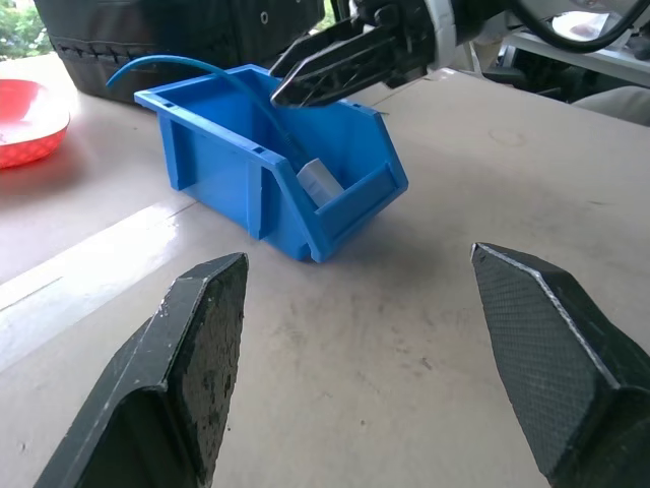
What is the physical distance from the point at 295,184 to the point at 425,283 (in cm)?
11.0

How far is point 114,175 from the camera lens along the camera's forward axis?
13.47 inches

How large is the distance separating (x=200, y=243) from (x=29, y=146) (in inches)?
7.08

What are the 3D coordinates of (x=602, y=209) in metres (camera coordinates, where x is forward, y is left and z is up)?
(0.351, -0.246, 0.031)

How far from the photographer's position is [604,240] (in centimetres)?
31.6

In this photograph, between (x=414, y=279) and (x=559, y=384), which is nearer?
(x=559, y=384)

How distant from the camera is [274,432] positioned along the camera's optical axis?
7.31 inches

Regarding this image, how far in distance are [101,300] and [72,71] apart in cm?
33.9

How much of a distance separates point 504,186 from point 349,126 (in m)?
0.171

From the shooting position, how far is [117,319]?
0.750 feet

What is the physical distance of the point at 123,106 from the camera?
1.498 feet

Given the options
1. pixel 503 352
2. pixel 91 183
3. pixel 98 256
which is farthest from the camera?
pixel 91 183

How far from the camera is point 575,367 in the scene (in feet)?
0.207

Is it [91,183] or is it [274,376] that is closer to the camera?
[274,376]

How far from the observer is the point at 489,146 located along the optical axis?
427 mm

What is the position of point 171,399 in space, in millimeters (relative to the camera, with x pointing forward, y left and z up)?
(58, 23, -23)

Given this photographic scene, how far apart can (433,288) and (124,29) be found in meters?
0.349

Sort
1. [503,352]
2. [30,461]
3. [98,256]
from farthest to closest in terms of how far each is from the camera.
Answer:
[98,256], [30,461], [503,352]

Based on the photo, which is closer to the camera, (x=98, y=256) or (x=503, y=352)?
(x=503, y=352)

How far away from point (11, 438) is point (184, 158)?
194 millimetres

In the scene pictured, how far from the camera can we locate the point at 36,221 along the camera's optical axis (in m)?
0.289

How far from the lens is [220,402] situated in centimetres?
7.7

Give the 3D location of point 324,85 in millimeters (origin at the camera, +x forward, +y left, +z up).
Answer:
(230, 1, 92)
